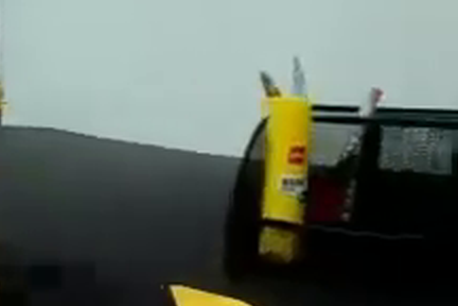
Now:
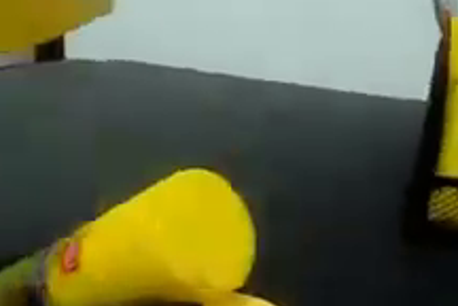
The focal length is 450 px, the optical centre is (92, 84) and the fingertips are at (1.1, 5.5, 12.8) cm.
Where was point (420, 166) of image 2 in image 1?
[236, 211]
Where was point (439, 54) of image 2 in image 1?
[264, 121]
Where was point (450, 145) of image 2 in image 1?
[269, 194]
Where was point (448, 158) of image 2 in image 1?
[267, 204]
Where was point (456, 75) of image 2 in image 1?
[272, 138]
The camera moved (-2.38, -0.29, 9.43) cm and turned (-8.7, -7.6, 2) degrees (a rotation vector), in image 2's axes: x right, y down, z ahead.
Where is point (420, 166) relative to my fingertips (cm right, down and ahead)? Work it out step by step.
In image 1: (236, 211)
Lens distortion: too large to triangulate
Depth ≈ 19.1 cm
Right of the camera ≈ 17.6 cm
Down from the camera ≈ 4.4 cm
Offset = (right, down, depth) - fingertips = (17.6, 4.4, 19.1) - (1.1, 5.5, 12.8) = (16.5, -1.1, 6.3) cm
Would the fingertips close on that exact spot? no
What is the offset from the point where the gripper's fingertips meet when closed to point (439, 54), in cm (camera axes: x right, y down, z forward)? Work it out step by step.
In image 1: (264, 121)
Lens distortion: too large to triangulate
Depth ≈ 18.4 cm
Right of the camera ≈ 18.2 cm
Down from the camera ≈ -1.6 cm
Offset = (right, down, depth) - fingertips = (18.2, -1.6, 18.4) - (1.1, 5.5, 12.8) = (17.1, -7.1, 5.6) cm
Would the fingertips close on that exact spot? no
